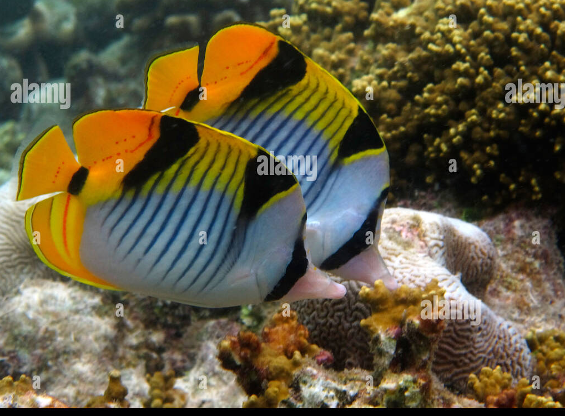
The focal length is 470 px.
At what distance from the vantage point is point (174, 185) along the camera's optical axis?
125 cm

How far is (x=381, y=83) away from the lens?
418 cm

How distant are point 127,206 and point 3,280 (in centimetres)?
346

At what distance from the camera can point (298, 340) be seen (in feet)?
8.43

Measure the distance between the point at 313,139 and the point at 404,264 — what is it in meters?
1.56

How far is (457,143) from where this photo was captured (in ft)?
12.6

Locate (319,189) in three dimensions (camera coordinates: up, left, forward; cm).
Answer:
(7, -13, 165)

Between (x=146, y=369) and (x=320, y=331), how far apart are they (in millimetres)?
1424

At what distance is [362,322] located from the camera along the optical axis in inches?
91.6

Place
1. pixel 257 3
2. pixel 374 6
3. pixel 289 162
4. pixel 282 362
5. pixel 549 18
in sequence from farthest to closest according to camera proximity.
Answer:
pixel 257 3
pixel 374 6
pixel 549 18
pixel 282 362
pixel 289 162

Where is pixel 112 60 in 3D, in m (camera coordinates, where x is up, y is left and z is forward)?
(2.81, 3.24, 8.84)

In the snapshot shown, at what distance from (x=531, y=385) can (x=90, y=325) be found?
3116 mm

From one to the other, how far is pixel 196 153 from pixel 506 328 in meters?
2.64

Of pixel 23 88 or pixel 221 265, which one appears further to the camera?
pixel 23 88

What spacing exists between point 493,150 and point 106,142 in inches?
132

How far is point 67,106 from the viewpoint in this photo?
8619 mm

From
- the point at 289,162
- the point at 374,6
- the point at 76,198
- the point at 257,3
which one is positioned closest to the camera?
the point at 76,198

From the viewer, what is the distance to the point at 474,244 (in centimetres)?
336

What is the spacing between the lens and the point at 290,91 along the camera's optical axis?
5.33 feet

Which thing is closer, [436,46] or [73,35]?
[436,46]

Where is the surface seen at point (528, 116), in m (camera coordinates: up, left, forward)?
(0.73, -1.97, 3.69)

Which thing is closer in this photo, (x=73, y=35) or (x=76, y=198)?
(x=76, y=198)

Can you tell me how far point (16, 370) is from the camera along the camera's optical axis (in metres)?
3.59
